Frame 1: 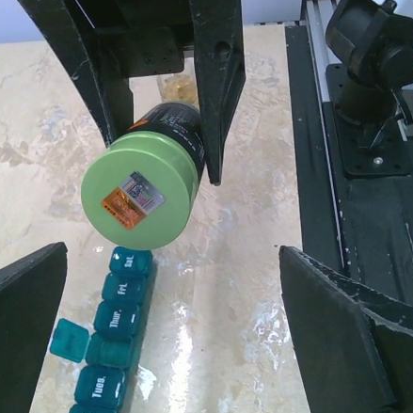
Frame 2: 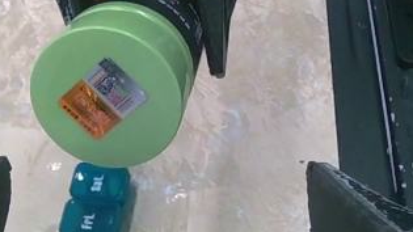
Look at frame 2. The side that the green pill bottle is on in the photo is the left.
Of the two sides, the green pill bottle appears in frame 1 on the left.
